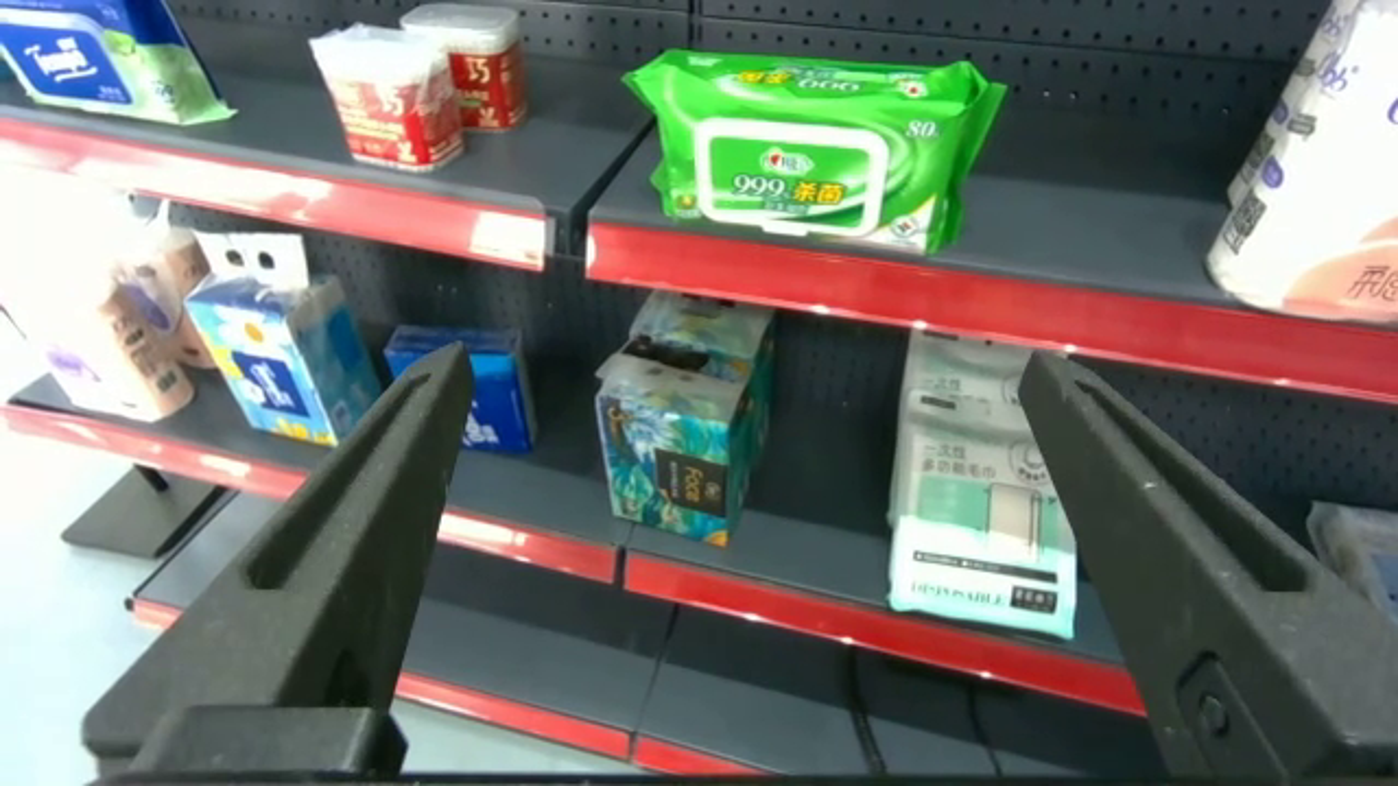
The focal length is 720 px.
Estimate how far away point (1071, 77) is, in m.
0.626
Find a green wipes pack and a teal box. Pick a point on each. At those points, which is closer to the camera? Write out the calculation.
Green wipes pack: pixel (822, 149), depth ~ 41.8 cm
Teal box: pixel (278, 335), depth ~ 73.5 cm
Comparison: 41.8 < 73.5
Closer: green wipes pack
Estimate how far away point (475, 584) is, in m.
1.102
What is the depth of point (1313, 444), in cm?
80.6
